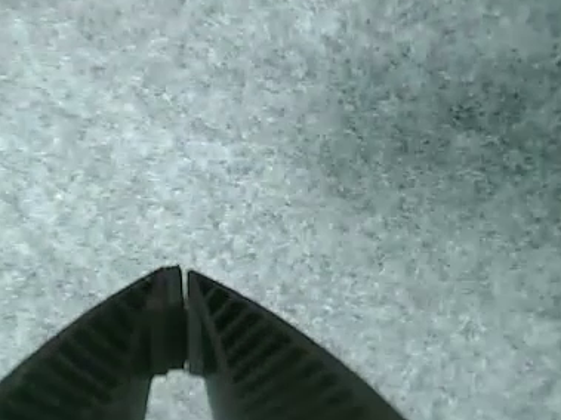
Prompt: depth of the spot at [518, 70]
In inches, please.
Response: 7.0 in from the camera.

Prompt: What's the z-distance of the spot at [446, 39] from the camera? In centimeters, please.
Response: 17.6 cm, roughly.

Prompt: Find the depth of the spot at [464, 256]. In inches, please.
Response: 7.5 in.

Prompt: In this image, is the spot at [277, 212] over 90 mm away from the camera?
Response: Yes

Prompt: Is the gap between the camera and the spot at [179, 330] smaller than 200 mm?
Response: Yes

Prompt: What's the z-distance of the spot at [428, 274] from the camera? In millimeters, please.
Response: It's 192 mm away.

